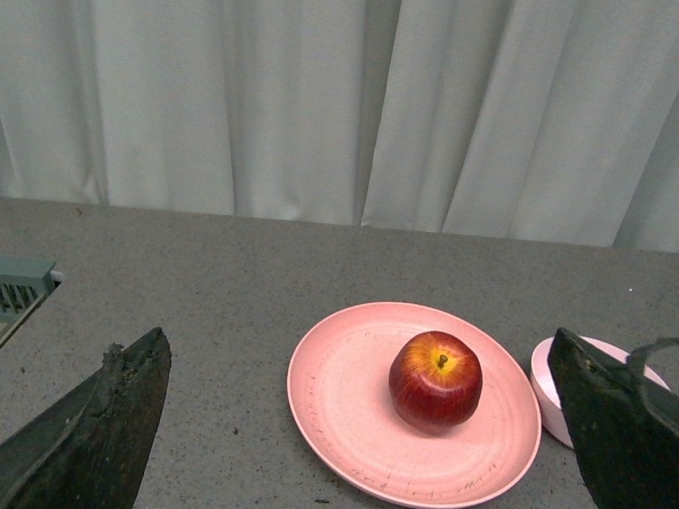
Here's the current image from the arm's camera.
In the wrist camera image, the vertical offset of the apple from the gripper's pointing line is 20.0cm down.
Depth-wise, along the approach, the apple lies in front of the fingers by 19.5cm.
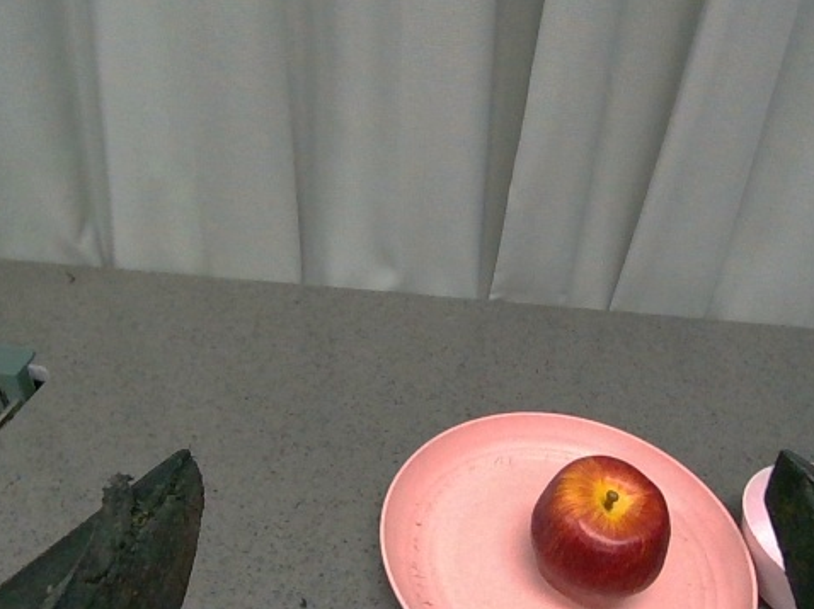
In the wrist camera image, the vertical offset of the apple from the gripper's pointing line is 20.2cm down.
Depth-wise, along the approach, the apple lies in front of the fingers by 19.3cm.
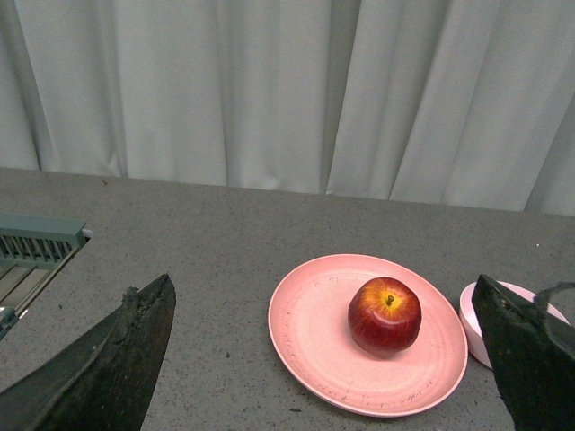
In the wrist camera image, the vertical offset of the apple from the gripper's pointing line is 20.0cm down.
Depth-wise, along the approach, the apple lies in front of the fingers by 19.5cm.
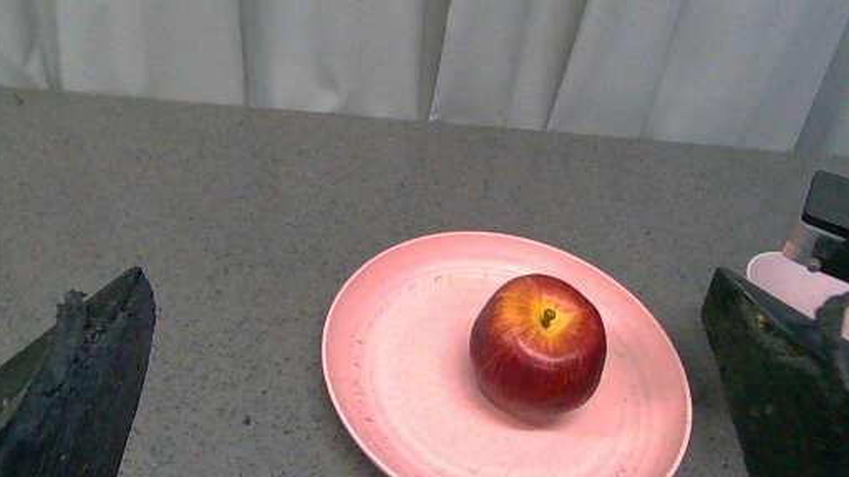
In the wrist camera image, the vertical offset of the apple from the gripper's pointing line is 20.1cm down.
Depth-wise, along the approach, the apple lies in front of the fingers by 19.1cm.
